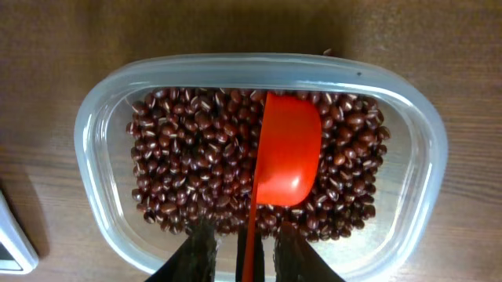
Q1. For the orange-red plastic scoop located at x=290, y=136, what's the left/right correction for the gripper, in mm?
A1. right by 18 millimetres

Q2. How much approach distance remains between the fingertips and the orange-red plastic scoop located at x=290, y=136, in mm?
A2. about 32 millimetres

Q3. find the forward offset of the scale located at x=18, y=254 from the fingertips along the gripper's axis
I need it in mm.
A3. about 95 millimetres

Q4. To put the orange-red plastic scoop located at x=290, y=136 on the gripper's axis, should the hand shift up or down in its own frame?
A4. up

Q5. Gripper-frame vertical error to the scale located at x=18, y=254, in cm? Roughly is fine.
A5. down by 12 centimetres

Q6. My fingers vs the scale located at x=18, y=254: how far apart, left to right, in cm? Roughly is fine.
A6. left by 21 centimetres

